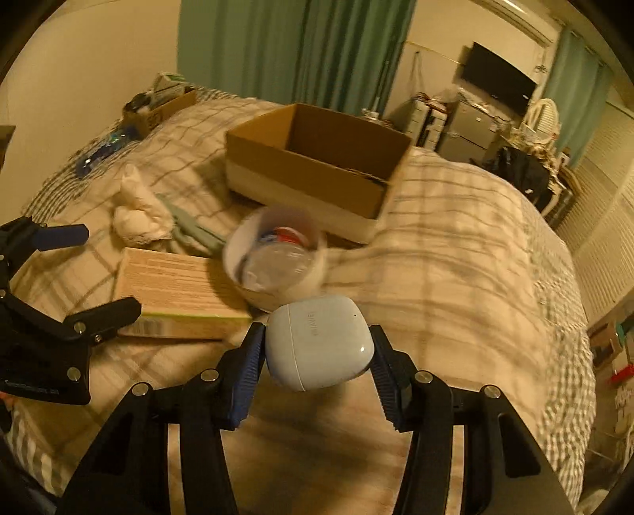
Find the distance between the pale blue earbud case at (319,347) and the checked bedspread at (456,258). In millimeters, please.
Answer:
The estimated distance from the checked bedspread at (456,258) to the pale blue earbud case at (319,347) is 196 mm.
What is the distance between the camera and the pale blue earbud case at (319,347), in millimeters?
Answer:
The pale blue earbud case at (319,347) is at a depth of 95 mm.
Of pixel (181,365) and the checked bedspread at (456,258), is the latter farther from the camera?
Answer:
Yes
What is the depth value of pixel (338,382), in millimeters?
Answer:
The scene depth at pixel (338,382) is 93 mm.
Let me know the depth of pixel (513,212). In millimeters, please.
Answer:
The scene depth at pixel (513,212) is 326 mm.
